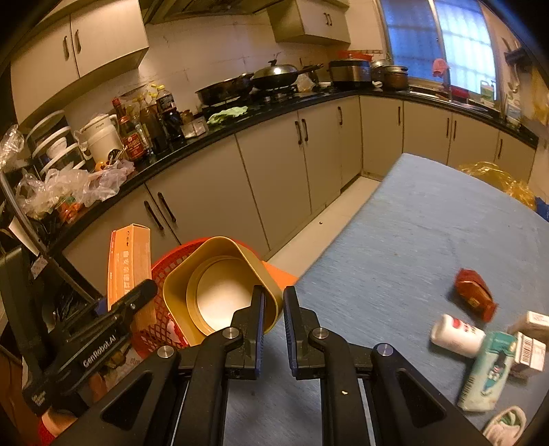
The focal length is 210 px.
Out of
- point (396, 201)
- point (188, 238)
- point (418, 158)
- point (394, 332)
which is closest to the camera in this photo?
point (394, 332)

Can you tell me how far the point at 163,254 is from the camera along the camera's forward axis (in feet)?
2.40

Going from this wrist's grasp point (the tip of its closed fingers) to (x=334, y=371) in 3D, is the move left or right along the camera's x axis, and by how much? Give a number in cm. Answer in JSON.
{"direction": "right", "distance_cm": 2.0}

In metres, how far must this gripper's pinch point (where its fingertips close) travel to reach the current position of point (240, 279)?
0.03

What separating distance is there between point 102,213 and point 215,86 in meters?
0.73

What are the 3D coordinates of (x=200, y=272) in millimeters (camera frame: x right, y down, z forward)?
(-51, 26, 147)

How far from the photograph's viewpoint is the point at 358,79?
43.88 inches

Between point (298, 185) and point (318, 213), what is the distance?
35.0 cm

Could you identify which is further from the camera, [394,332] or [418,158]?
[418,158]

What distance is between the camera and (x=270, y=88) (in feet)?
3.42

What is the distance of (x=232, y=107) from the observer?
2.922ft

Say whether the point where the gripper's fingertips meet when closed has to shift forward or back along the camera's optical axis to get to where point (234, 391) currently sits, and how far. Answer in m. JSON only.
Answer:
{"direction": "forward", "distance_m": 0.024}

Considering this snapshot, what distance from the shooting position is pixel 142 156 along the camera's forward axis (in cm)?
66.1

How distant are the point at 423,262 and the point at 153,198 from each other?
2.407 ft

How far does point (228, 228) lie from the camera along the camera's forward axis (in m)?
0.91

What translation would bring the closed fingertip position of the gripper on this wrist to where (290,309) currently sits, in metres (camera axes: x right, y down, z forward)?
(0.008, -0.002, -0.034)

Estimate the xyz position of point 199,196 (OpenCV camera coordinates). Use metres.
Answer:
(-0.266, -0.151, 0.752)

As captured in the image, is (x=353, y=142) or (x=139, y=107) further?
(x=353, y=142)

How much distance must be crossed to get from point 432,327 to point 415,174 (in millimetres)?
325

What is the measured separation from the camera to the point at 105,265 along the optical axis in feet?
1.86

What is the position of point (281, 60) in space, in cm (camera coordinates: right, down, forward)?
(8.4, -140.5, 123.4)

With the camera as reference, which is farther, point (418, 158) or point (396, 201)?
point (418, 158)

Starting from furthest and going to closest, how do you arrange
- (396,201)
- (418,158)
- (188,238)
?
(188,238) > (418,158) > (396,201)

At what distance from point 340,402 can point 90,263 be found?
2.621 feet

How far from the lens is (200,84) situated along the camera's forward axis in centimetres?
97.5

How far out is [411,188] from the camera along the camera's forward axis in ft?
1.04

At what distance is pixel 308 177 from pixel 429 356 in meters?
1.14
